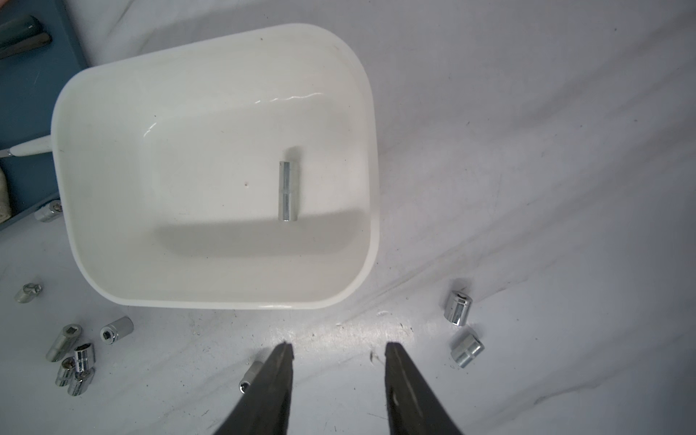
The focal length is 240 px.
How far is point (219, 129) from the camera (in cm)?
22.5
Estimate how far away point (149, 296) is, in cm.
19.0
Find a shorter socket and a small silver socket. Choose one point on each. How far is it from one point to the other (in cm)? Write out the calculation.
Shorter socket: at (119, 328), depth ≈ 26.6 cm
Small silver socket: at (85, 349), depth ≈ 28.2 cm
Offset in the image plane ≈ 6.3 cm
Depth offset = 28.2 − 26.6 = 1.6 cm
Total distance = √(offset in the image plane² + depth offset²) = √(6.3² + 1.6²) = 6.5 cm
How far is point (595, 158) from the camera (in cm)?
17.8
